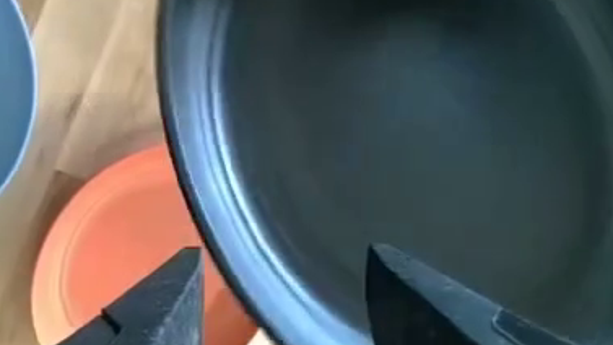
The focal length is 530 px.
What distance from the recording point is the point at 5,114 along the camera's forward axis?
284 mm

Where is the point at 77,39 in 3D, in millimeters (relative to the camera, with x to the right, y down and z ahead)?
(-146, -85, 321)

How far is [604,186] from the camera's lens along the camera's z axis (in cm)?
21.1

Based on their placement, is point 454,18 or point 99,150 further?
point 99,150

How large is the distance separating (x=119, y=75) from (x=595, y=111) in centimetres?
27.2

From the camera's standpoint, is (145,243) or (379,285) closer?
(379,285)

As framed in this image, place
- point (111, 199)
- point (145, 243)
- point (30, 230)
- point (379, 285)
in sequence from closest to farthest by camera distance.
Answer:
point (379, 285), point (30, 230), point (111, 199), point (145, 243)

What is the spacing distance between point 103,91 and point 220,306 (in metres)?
0.196

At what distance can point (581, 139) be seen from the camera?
0.697ft

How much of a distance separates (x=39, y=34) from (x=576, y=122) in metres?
0.288

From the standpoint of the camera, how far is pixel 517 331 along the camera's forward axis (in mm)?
74

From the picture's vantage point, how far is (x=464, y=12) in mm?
203

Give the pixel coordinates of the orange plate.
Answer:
[124,262]

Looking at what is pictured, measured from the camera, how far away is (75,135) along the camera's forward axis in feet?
1.092

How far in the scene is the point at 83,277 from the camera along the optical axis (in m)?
0.348

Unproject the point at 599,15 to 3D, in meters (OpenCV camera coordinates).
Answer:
(0.108, -0.059, 0.212)

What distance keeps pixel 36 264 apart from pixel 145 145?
11.0cm

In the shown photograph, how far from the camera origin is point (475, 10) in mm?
204
